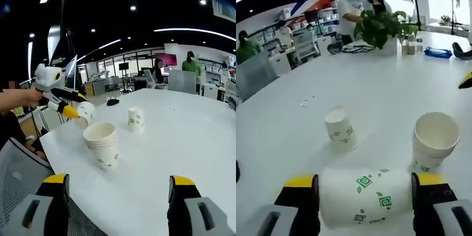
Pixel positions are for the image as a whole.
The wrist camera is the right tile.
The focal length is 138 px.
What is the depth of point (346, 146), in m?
0.296
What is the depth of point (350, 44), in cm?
127.9
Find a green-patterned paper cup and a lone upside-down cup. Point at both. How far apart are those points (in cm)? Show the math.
Green-patterned paper cup: at (365, 198), depth ≈ 9.1 cm
Lone upside-down cup: at (340, 128), depth ≈ 27.0 cm
Gap across the image ≈ 5.7 cm
Depth gap = 27.0 - 9.1 = 17.9 cm
Distance = √(gap across the image² + depth gap²) = √(5.7² + 17.9²) = 18.8 cm
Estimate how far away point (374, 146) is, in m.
0.307
